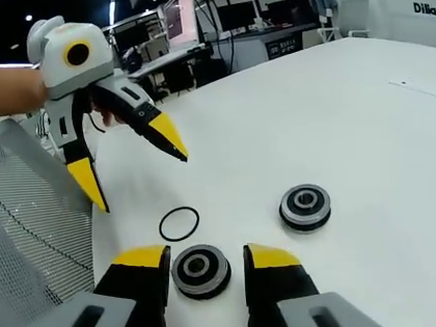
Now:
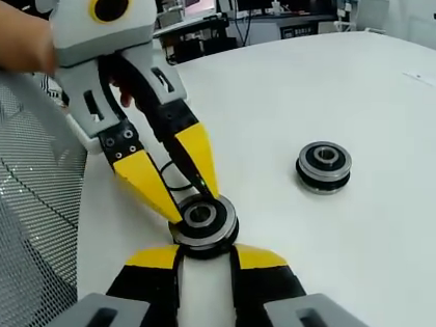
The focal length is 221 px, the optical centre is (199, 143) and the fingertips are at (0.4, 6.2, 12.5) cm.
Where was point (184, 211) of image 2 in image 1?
[183, 262]
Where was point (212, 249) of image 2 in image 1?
[211, 292]
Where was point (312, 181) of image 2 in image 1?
[295, 225]
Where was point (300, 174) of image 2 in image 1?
[283, 219]
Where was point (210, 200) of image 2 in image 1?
[203, 252]
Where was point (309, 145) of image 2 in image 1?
[290, 191]
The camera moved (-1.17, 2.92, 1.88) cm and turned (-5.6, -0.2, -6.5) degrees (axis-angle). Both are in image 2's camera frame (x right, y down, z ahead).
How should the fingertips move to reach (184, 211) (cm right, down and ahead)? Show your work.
Match in image 1: (183, 262)
Lens distortion: too large to triangulate
Estimated depth ≈ 13.1 cm
Right of the camera ≈ -1.0 cm
Down from the camera ≈ 4.2 cm
From the fingertips = (right, down, depth) - fingertips = (-1.0, 4.2, 13.1) - (0.4, 6.2, 12.5) = (-1.4, -2.0, 0.6) cm
Between the fingers? no
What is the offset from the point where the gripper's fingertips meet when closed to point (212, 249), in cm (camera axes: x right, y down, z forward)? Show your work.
Match in image 1: (211, 292)
Lens distortion: too large to triangulate
Estimated depth ≈ 11.4 cm
Right of the camera ≈ 0.7 cm
Down from the camera ≈ 6.0 cm
From the fingertips = (right, down, depth) - fingertips = (0.7, 6.0, 11.4) - (0.4, 6.2, 12.5) = (0.3, -0.2, -1.1) cm
Between the fingers? yes
